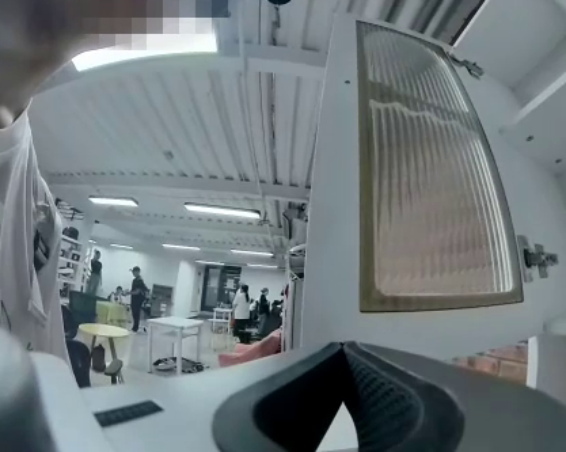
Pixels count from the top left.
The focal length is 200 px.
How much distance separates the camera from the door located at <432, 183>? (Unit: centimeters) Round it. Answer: 18 centimeters
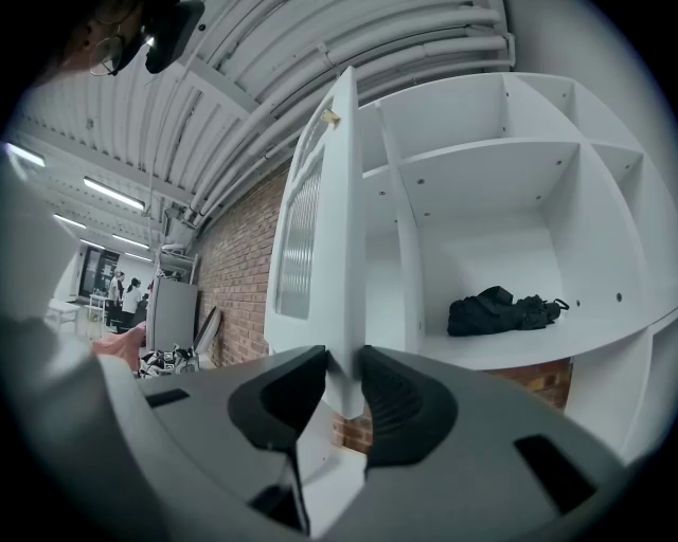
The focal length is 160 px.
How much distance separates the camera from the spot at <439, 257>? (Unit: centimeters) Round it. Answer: 39 centimeters
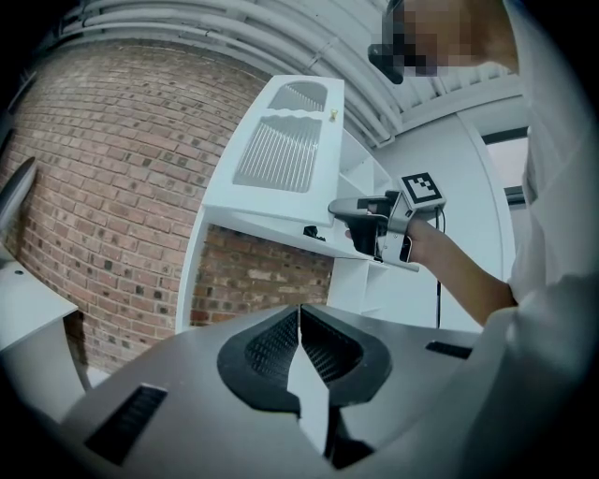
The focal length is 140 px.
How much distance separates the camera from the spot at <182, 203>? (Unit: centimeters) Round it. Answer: 50 centimeters
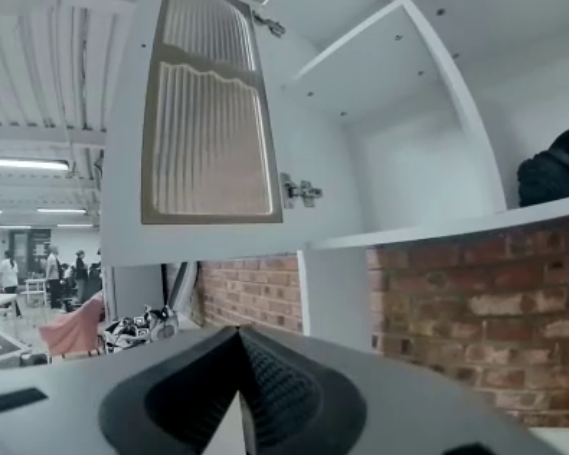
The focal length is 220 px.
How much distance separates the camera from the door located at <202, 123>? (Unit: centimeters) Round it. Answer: 28 centimeters
